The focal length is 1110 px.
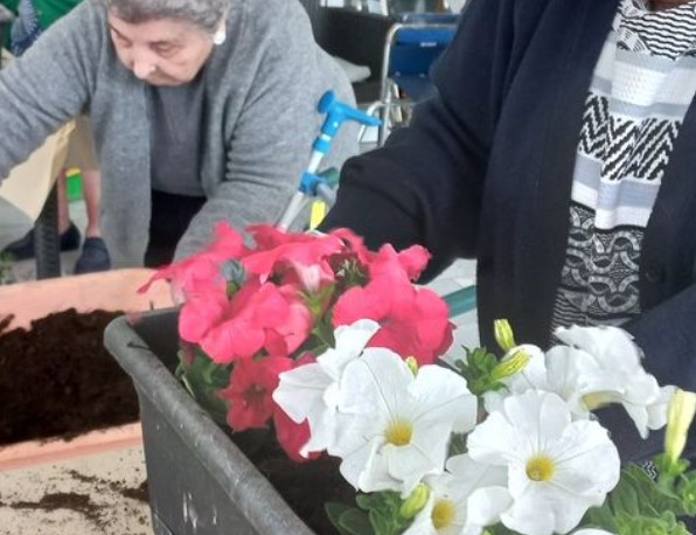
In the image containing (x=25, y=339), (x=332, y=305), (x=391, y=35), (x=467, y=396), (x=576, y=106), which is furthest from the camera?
(x=391, y=35)

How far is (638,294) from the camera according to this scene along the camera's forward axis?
101 cm

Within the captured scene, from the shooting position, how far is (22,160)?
1.87m

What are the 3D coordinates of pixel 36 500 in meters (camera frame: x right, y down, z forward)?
(-0.31, 0.23, 1.10)

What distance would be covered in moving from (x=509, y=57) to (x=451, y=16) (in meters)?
2.91

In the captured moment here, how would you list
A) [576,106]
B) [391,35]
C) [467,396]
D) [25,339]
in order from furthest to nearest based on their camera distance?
[391,35] > [25,339] > [576,106] > [467,396]

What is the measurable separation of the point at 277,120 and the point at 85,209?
2107 mm

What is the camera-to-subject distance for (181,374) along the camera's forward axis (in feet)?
2.80

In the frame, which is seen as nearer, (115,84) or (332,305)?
(332,305)

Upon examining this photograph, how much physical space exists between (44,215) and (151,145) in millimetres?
698

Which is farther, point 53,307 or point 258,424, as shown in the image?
point 53,307

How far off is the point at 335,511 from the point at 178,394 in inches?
7.3

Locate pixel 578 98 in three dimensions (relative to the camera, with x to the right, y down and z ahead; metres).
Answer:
(0.21, -0.15, 1.01)

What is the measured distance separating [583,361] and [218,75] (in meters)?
1.37

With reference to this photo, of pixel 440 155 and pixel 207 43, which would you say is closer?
pixel 440 155

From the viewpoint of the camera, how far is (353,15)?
4103 millimetres

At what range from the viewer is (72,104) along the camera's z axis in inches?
73.2

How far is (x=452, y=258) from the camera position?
1.23 meters

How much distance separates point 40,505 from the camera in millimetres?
1092

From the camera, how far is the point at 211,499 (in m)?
0.84

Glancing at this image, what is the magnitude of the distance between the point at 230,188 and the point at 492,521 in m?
1.35

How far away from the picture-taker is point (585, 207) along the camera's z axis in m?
1.03

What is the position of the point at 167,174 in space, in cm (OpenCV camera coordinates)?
(-34, -17, 204)
